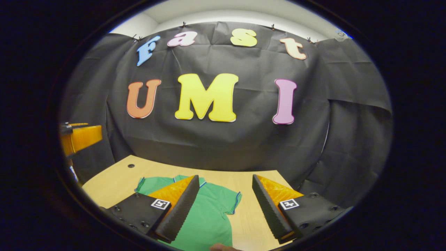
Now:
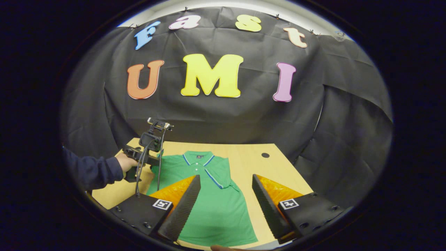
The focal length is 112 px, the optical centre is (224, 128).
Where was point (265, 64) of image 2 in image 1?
[263, 82]
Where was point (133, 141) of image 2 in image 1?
[129, 157]
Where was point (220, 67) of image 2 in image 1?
[214, 88]
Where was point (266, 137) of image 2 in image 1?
[267, 164]
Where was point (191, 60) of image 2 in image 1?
[185, 81]
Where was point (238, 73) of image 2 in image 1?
[233, 95]
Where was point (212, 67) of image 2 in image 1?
[205, 89]
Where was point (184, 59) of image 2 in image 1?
[178, 79]
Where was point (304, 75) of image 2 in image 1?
[306, 92]
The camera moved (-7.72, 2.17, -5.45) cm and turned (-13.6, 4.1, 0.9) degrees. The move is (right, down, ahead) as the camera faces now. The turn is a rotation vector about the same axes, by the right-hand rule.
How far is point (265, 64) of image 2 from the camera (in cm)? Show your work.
In image 1: (263, 82)
Lens distortion: too large to triangulate
Depth ≈ 57.2 cm
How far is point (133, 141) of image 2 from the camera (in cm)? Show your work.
In image 1: (129, 157)
Lens distortion: too large to triangulate
Depth ≈ 64.2 cm
